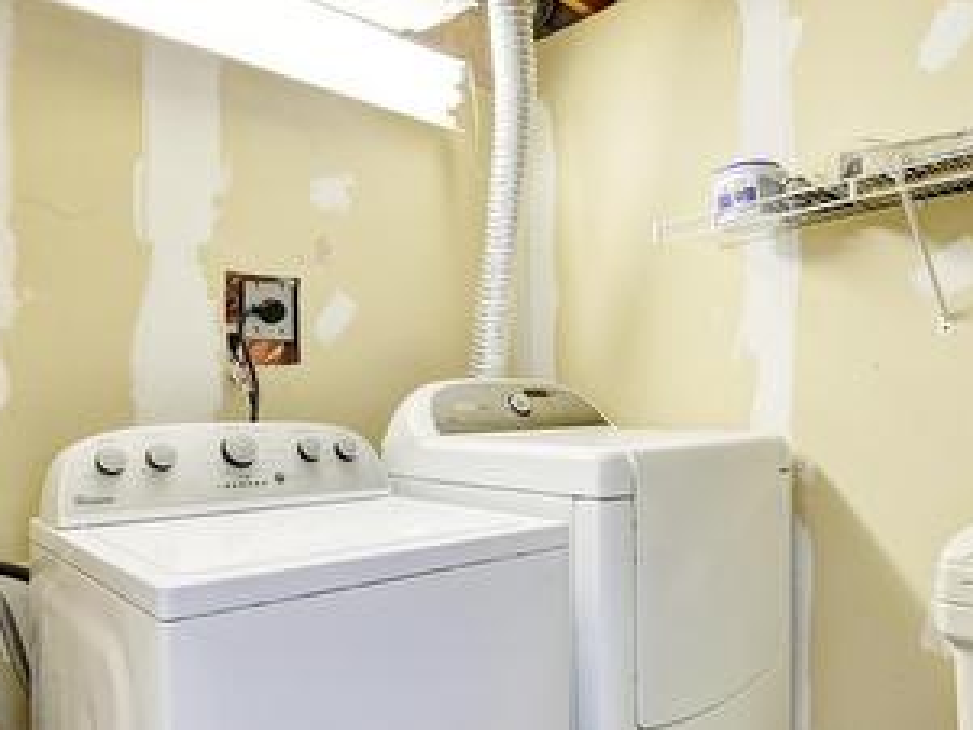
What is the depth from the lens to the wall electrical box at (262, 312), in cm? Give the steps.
Edges: (261, 274), (261, 365)
Actual span across the view: about 20.9 cm
Span in pixels = 365 - 274 = 91 px
Focal length: about 800 px
Distance from the camera = focal length * actual span / span in pixels = 800 * 20.9 / 91 = 183.7 cm
